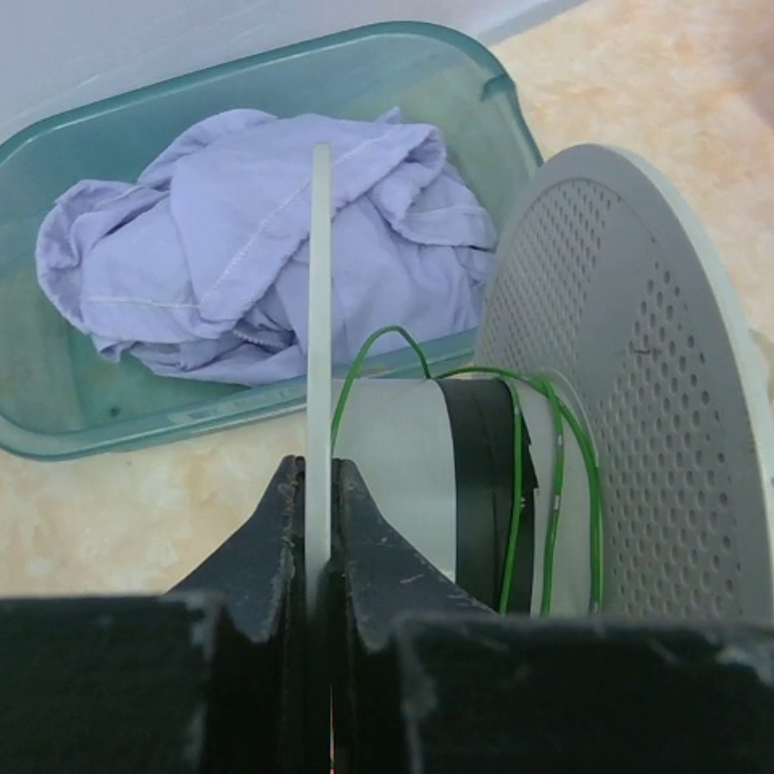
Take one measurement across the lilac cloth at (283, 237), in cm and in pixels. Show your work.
Real span ≈ 27.4 cm
Opposite edges: (51, 300), (467, 188)
Span in pixels = √((467 - 51)² + (300 - 188)²) = 431 px
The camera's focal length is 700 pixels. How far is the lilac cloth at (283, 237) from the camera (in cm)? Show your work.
Depth = focal length · real span / span in pixels = 700 · 27.4 / 431 = 44.5 cm
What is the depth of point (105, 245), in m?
0.442
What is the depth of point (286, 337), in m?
0.439
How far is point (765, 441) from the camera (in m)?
0.097
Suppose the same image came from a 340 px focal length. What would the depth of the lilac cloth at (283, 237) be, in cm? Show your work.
Depth = focal length · real span / span in pixels = 340 · 27.4 / 431 = 21.6 cm
